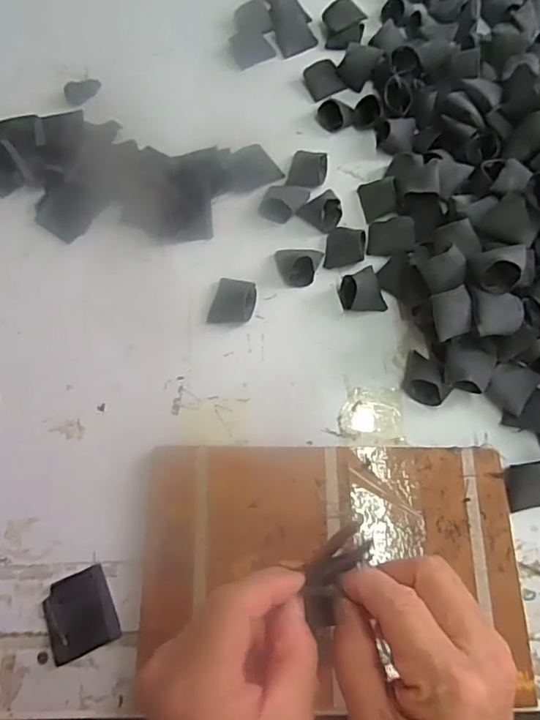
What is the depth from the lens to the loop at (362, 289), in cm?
47.8
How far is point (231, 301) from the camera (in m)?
0.469
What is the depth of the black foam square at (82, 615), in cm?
38.8
